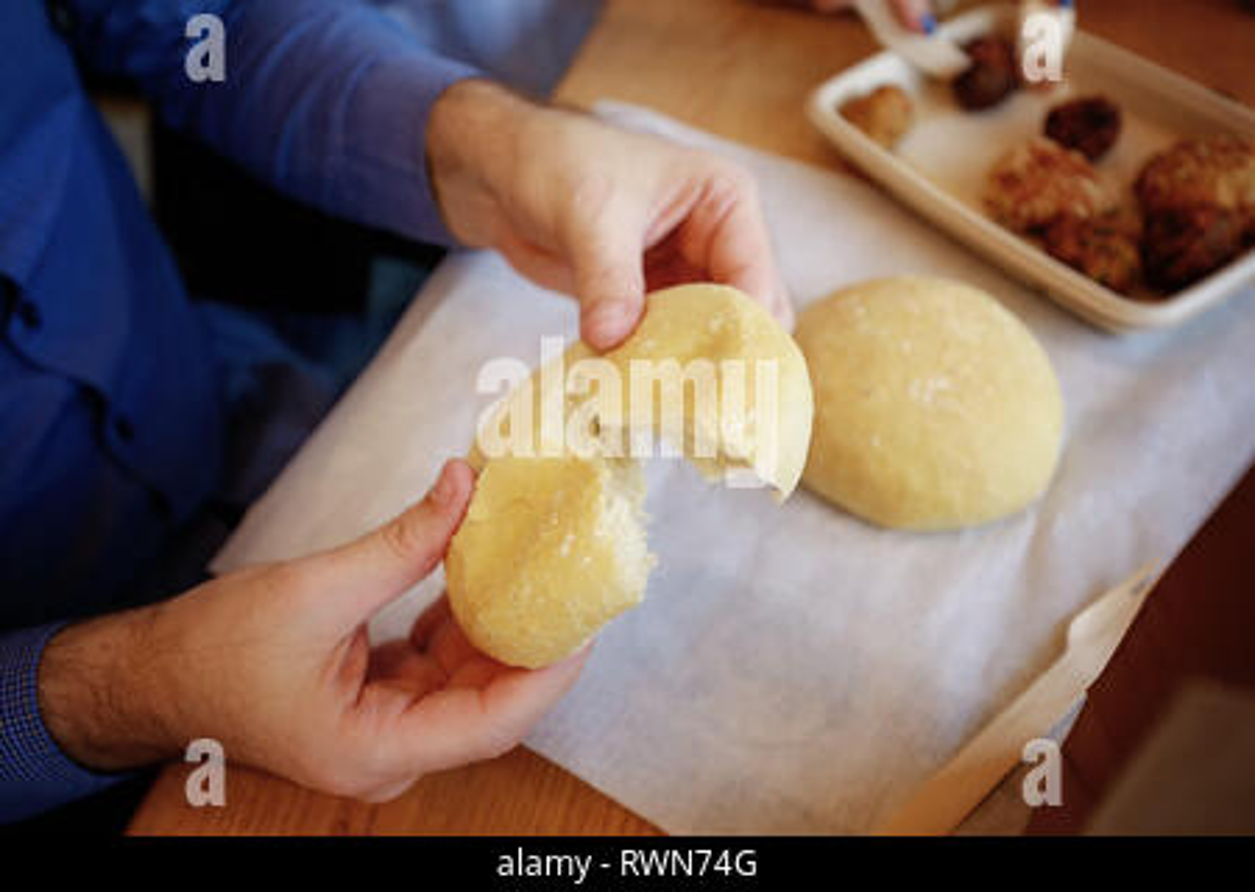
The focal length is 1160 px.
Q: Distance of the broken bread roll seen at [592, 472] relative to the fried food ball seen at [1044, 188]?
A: Approximately 28.1 centimeters.
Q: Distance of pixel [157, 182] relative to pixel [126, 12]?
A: Approximately 16.3 centimeters.
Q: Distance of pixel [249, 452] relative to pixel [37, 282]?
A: Approximately 12.7 centimeters.
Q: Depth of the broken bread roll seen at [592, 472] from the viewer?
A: About 30.8 centimeters from the camera.
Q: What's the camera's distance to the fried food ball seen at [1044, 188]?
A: Roughly 48.6 centimeters from the viewpoint.
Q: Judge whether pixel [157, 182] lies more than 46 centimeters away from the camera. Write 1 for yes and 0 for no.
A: 1
